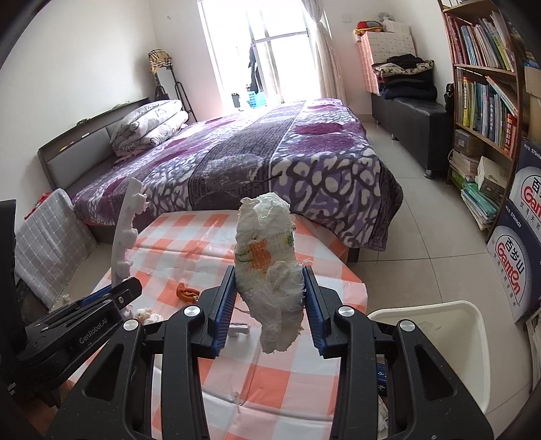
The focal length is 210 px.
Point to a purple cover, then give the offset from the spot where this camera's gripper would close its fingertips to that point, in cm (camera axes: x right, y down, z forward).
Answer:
[271, 162], offset (0.0, -18.5, 39.1)

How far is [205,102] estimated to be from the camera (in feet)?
7.565

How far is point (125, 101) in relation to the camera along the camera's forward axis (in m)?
1.584

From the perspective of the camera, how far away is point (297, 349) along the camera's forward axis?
0.782 ft

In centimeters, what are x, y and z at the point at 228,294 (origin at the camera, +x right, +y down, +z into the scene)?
(-2.1, 3.6, 9.5)

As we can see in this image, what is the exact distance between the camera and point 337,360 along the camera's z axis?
0.212m

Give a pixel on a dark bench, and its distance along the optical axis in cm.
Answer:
(413, 118), 90.5 cm

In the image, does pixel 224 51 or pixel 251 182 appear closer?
pixel 251 182

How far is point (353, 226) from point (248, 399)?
0.401 metres

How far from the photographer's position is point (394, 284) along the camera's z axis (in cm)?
53.6

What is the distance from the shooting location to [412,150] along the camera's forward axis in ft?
3.453

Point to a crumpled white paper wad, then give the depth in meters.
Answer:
(267, 257), 0.108 meters

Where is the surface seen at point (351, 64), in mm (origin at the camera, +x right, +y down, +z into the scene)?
(873, -1691, 1657)

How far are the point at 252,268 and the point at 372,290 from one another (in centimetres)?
56.6

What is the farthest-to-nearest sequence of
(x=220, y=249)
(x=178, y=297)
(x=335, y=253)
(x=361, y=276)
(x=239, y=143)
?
(x=239, y=143) → (x=361, y=276) → (x=335, y=253) → (x=220, y=249) → (x=178, y=297)

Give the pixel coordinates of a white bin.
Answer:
(450, 342)

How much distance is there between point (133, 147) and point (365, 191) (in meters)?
1.816

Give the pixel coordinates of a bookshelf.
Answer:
(484, 85)

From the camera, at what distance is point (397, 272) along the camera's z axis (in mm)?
563

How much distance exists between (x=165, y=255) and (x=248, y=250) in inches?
15.87

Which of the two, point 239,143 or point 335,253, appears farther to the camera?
point 239,143

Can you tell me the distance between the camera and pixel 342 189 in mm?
454
